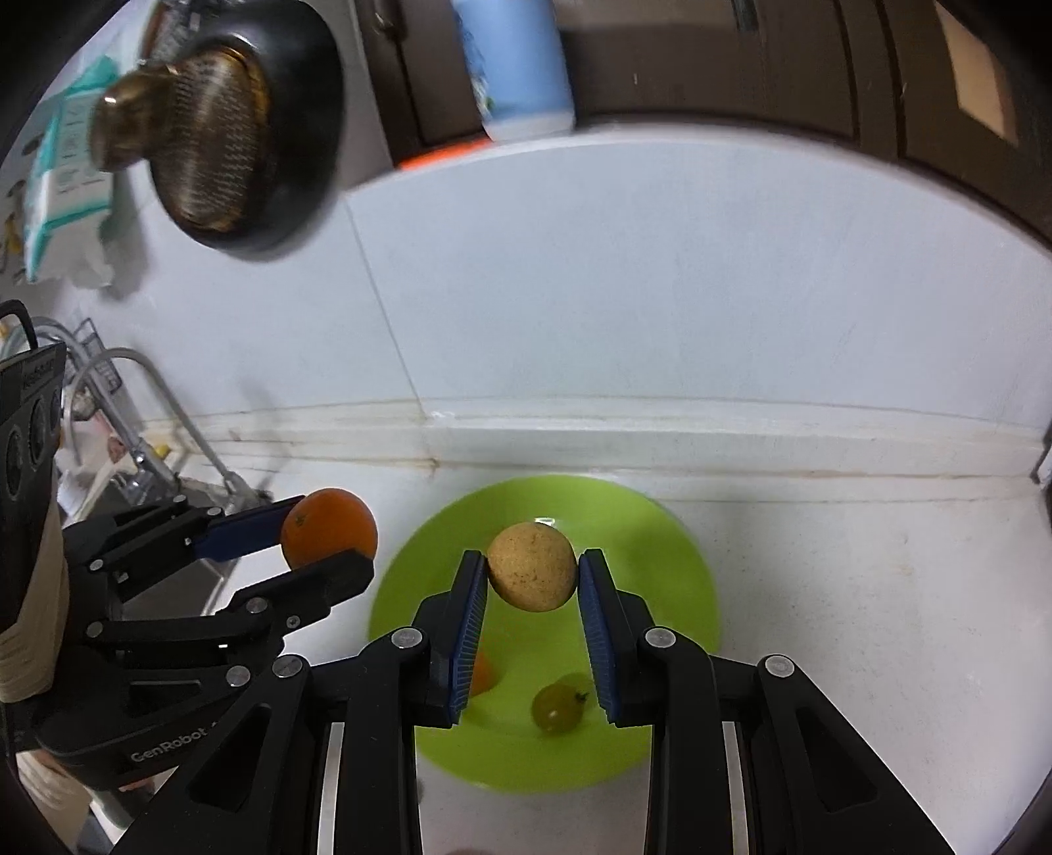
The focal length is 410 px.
If the image is turned a quarter turn counterclockwise, does the small orange fruit near x=330, y=521 end up lower or higher than the brownish-yellow round fruit near x=531, y=559? Lower.
Which word wrongly describes where the brownish-yellow round fruit near x=531, y=559 is relative to the small orange fruit near x=330, y=521, right or left? Left.
